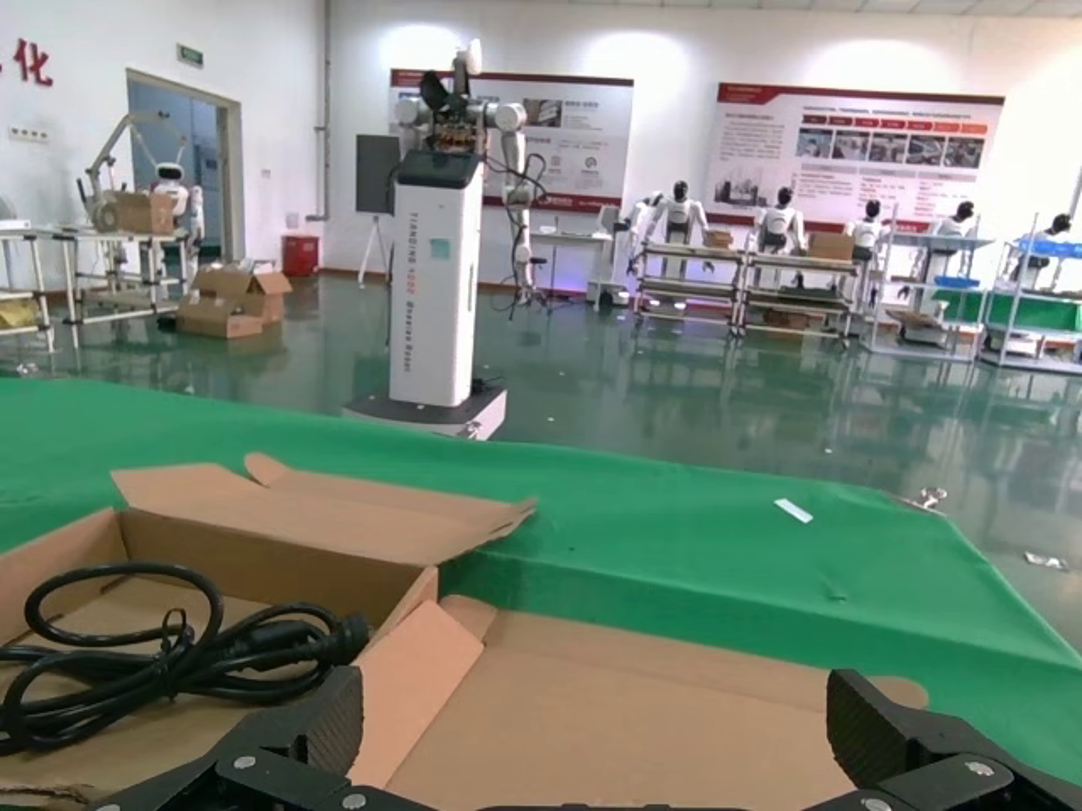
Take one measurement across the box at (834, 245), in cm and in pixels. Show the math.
True size ≈ 35.4 cm
Endpoints: (810, 243), (852, 248)
Size in the image = √((852 − 810)² + (248 − 243)²) = 42 px
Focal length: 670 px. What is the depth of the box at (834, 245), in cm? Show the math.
Distance = focal length × true size / size in the image = 670 × 35.4 / 42 = 564.7 cm
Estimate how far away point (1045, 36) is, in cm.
564.8
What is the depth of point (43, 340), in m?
4.160
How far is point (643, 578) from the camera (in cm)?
49.5
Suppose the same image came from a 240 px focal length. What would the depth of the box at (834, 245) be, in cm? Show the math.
Distance = focal length × true size / size in the image = 240 × 35.4 / 42 = 202.3 cm
